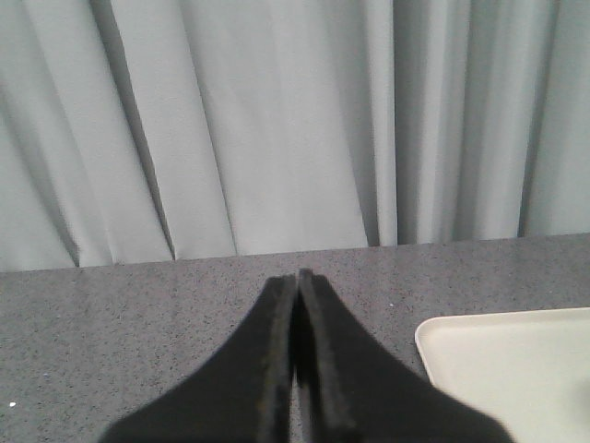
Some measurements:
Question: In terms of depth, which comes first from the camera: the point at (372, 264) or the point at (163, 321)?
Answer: The point at (163, 321).

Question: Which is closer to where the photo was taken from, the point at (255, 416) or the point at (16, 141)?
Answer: The point at (255, 416).

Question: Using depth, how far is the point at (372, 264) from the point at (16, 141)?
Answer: ~49.4 centimeters.

